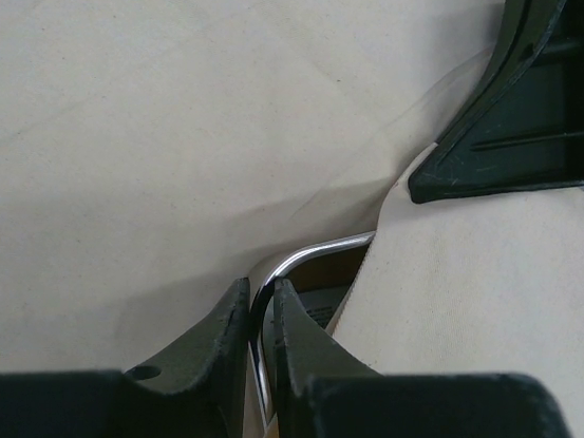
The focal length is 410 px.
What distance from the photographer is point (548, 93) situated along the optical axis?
0.189 metres

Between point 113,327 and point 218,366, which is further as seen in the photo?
point 113,327

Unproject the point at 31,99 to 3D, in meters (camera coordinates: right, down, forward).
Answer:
(-0.100, -0.046, 0.154)

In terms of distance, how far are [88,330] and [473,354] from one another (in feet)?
0.612

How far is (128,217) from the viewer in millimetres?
169

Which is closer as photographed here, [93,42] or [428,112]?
[93,42]

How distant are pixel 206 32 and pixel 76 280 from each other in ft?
0.388

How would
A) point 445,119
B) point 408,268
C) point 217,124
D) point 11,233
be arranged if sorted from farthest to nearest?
point 445,119 → point 408,268 → point 217,124 → point 11,233

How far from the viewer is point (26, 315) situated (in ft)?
0.513

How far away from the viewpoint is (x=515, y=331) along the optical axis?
228mm

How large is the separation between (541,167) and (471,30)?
93 millimetres

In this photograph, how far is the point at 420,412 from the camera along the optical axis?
32 millimetres

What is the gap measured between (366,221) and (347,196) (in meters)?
0.017

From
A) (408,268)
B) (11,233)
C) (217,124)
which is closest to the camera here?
(11,233)

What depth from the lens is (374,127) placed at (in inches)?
8.39

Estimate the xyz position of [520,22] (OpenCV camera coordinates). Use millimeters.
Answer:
(111, -95, 199)

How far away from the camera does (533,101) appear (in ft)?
0.627

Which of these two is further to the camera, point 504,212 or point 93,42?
point 504,212

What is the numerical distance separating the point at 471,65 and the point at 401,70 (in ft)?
0.161

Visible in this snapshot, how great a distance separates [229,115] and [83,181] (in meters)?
0.067

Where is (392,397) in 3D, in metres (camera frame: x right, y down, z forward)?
(0.008, 0.014, 0.032)

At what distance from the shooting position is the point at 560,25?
18.2cm

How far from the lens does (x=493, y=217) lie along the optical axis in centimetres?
22.7
